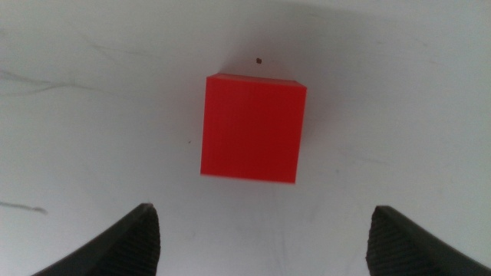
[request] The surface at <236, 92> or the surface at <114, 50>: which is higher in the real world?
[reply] The surface at <236, 92>
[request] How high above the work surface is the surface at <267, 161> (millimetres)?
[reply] Around 53 mm
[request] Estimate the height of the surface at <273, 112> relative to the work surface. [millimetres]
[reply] Around 54 mm
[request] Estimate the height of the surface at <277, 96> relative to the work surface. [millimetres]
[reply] Around 53 mm
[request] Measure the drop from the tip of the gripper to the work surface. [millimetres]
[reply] Around 105 mm
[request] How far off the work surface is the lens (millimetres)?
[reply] Around 216 mm
